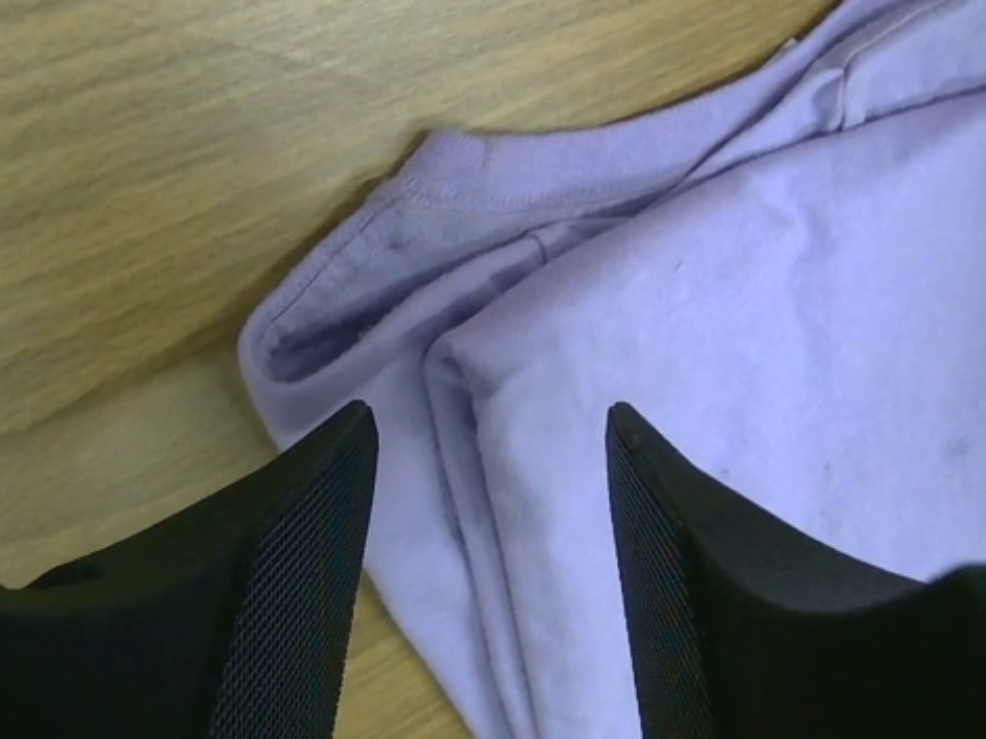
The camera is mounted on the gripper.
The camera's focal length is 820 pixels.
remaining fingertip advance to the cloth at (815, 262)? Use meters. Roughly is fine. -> 0.07 meters
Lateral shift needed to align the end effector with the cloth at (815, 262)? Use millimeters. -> Right: 86 millimeters
